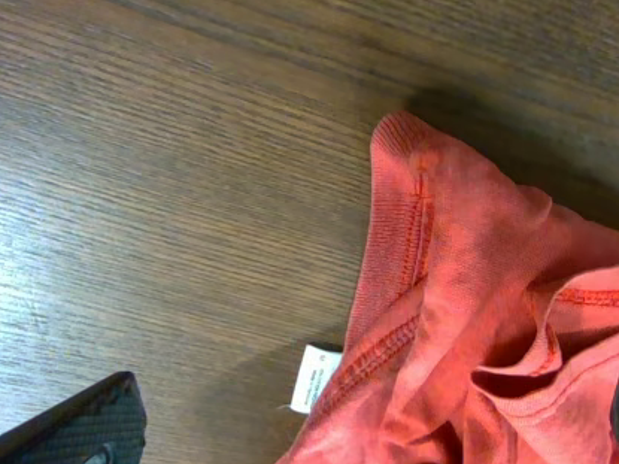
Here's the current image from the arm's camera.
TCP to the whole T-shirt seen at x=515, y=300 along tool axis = 54 mm.
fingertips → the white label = 105 mm.
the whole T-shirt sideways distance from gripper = Right 42 mm.
